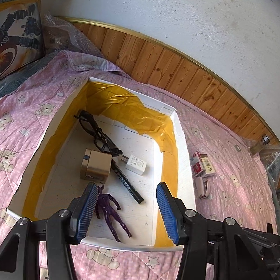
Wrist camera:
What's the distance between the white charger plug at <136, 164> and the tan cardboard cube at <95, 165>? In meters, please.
About 0.100 meters.
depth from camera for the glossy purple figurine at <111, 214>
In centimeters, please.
About 22.8 centimeters.
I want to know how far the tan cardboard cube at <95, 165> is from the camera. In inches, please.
About 9.5 inches.
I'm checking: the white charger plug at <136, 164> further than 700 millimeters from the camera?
No.
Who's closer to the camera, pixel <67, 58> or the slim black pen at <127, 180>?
The slim black pen at <127, 180>.
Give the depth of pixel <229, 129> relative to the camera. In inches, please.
About 29.3 inches.
